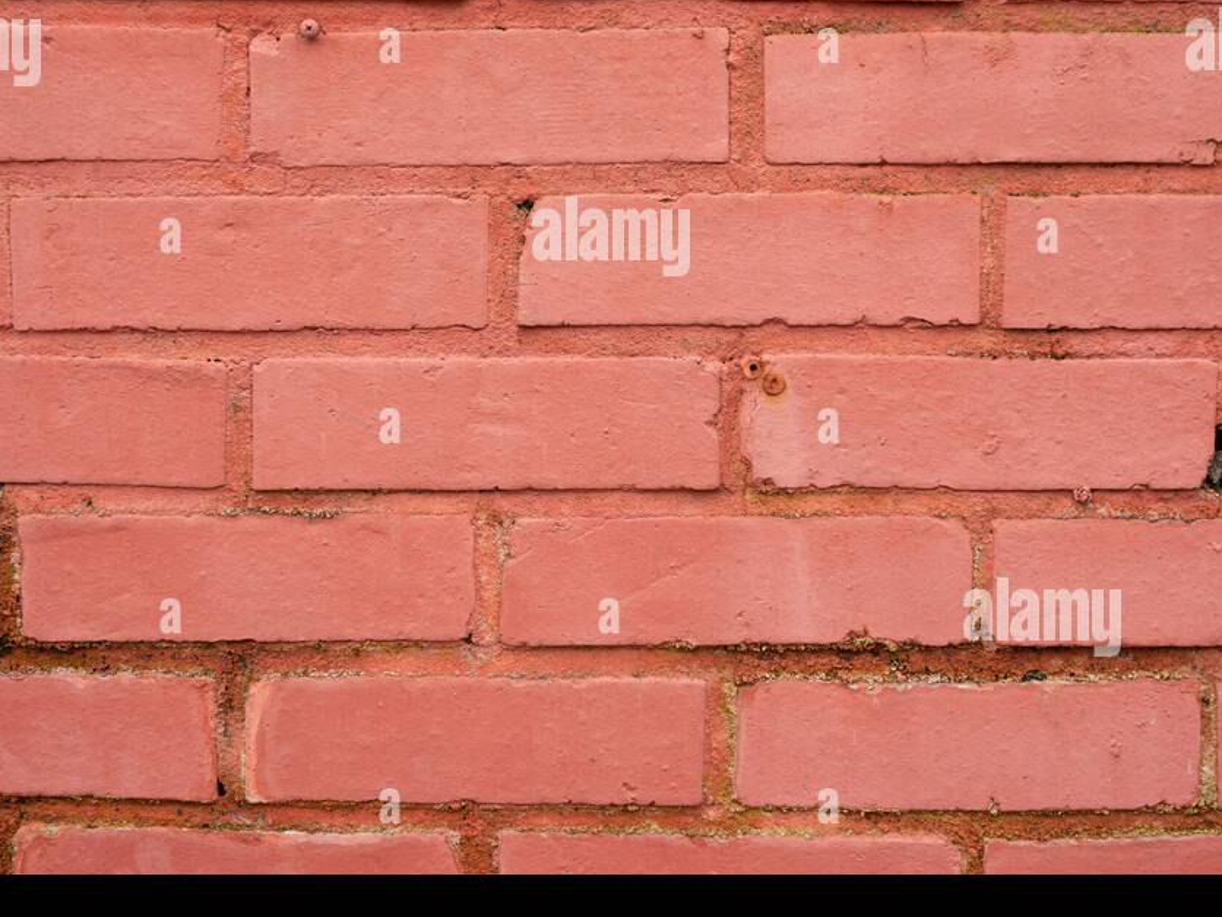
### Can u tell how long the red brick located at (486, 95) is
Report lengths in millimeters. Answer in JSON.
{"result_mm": 209}

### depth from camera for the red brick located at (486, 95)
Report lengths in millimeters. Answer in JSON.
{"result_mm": 643}

